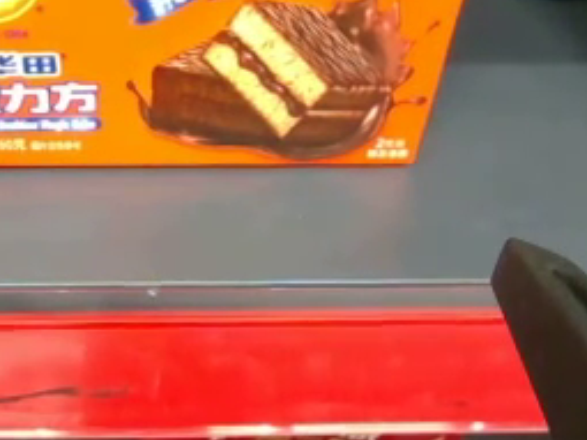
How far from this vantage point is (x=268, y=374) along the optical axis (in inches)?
10.37

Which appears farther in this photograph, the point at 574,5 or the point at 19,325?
the point at 574,5

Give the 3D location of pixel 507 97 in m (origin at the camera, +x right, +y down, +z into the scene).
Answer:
(0.097, -0.056, 0.377)

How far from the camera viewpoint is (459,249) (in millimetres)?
292

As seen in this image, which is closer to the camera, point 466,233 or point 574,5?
point 466,233

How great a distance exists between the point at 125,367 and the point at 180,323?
2.6cm

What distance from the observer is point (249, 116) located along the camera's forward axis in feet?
1.007

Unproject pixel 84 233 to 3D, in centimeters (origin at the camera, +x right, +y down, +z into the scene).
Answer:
(-7.8, 0.5, 27.1)

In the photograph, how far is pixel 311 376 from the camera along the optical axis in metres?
0.266

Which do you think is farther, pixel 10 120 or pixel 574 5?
pixel 574 5

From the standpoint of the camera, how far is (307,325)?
259mm

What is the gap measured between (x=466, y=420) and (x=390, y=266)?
0.062 meters

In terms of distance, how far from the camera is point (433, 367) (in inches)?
10.68

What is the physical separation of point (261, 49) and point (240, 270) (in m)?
0.086

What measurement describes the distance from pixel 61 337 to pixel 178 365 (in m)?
0.042

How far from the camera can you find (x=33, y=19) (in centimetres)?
26.8

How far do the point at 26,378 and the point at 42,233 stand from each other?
5.4 cm

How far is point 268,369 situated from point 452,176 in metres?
0.120

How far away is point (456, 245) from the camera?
0.294m

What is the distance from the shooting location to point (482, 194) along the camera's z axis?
32.0 cm

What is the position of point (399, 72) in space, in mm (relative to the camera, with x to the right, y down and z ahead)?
(39, -57, 309)
